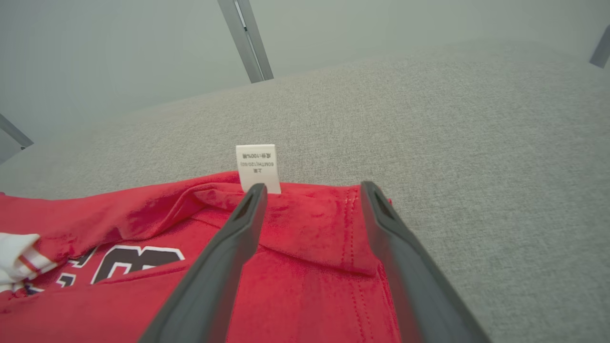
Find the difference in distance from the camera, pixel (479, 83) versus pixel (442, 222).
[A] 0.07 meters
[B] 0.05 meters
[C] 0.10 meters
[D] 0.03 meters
[C] 0.10 meters
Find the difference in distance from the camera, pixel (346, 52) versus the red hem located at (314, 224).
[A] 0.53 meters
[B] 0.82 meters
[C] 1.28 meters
[A] 0.53 meters
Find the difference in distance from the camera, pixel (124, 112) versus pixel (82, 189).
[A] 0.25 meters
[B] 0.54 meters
[B] 0.54 meters
